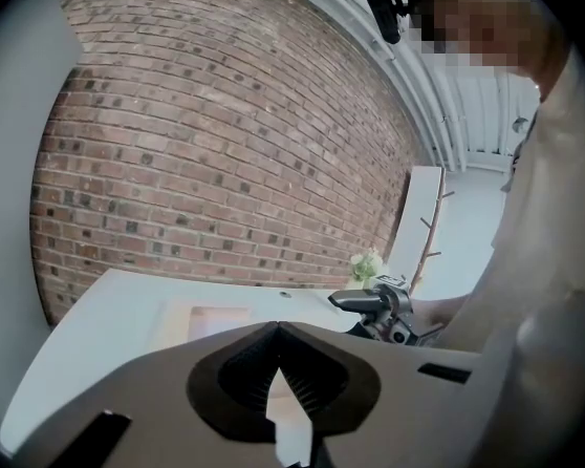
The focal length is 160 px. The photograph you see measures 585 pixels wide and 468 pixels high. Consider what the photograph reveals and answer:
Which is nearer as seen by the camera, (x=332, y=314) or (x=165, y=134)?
(x=165, y=134)

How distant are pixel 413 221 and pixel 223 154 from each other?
143.4cm

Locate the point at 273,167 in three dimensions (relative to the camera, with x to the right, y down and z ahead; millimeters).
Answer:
(-77, -276, 629)

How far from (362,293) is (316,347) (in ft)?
0.63

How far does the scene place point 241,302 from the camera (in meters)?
0.52

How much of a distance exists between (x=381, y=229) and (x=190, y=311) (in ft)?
4.40

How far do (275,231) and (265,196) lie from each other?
159 mm

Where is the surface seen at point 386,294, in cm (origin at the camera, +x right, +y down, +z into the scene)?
(15.6, 9.7, 23.3)

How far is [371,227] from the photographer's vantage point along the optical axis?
1131mm

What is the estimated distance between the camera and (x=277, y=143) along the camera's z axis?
615mm

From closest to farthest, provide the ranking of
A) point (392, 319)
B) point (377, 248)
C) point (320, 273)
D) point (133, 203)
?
point (392, 319) → point (133, 203) → point (320, 273) → point (377, 248)

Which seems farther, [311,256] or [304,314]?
[311,256]

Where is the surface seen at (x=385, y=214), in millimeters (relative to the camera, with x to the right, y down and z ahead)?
(752, -163, 1205)

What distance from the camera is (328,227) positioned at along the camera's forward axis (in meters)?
0.88

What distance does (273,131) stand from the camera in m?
0.59

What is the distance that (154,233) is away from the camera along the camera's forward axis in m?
0.44

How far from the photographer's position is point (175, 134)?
0.41m

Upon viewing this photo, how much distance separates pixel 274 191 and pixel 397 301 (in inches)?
22.86

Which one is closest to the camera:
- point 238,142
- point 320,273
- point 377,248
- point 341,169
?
point 238,142

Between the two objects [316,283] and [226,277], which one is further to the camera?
[316,283]

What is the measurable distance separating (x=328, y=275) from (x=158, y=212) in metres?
0.94

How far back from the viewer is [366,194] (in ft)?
3.31

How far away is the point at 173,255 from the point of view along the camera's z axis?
489 mm
